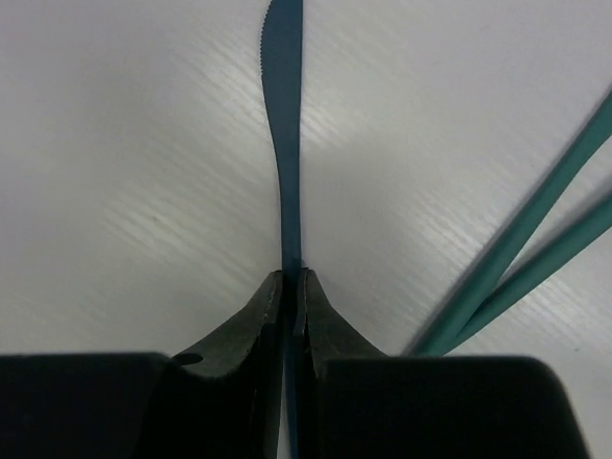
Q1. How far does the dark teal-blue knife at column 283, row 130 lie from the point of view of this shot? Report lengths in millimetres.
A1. 139 millimetres

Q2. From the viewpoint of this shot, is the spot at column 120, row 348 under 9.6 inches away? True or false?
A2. True

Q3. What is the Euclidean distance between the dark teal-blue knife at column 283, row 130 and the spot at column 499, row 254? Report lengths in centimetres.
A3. 9 centimetres

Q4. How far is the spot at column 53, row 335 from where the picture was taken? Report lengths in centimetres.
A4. 15 centimetres

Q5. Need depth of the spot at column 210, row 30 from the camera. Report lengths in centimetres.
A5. 14 centimetres

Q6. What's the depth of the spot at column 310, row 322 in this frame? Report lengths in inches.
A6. 4 inches

